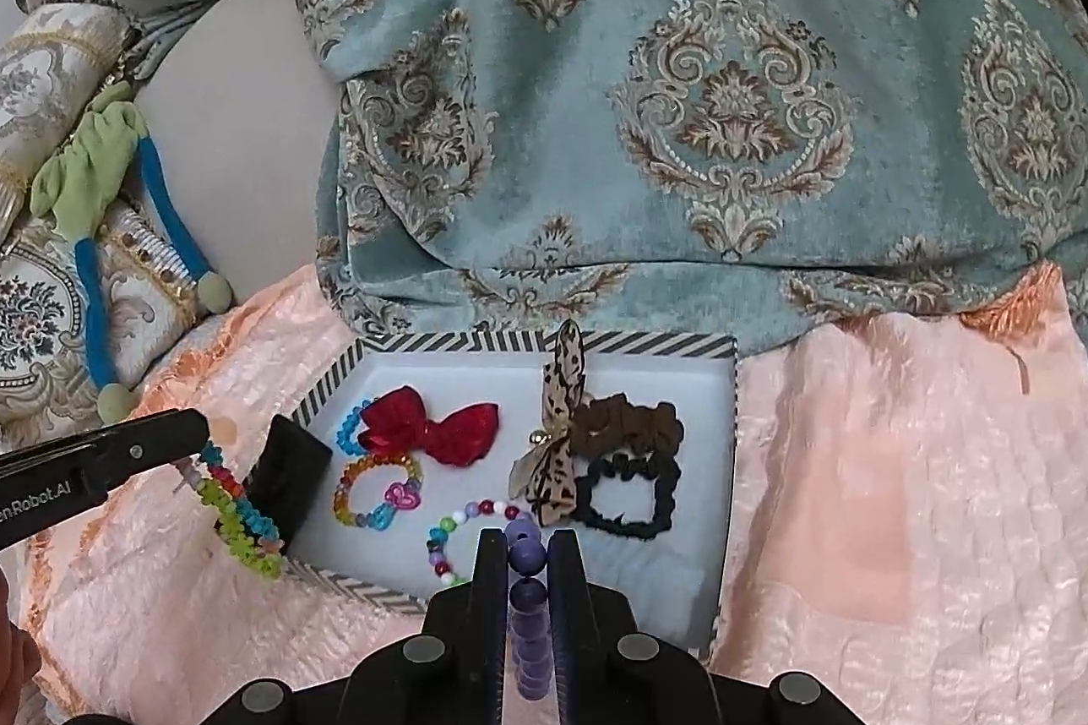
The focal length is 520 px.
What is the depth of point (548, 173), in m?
0.454
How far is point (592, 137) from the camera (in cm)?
41.9
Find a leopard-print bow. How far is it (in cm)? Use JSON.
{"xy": [541, 476], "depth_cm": 30.7}
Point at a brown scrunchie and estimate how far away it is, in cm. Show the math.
Location: (606, 422)
Endpoints: (571, 427), (681, 424)
Span in the image = sqrt((681 - 571)**2 + (427 - 424)**2) = 110 px
Physical span ~ 7.2 cm
Depth = focal length * physical span / span in the image = 520 * 7.2 / 110 = 34.0 cm
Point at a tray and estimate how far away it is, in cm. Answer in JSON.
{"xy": [668, 575], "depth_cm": 22.8}
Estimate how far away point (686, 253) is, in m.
0.421
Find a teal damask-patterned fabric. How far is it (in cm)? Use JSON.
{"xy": [762, 79], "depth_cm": 33.1}
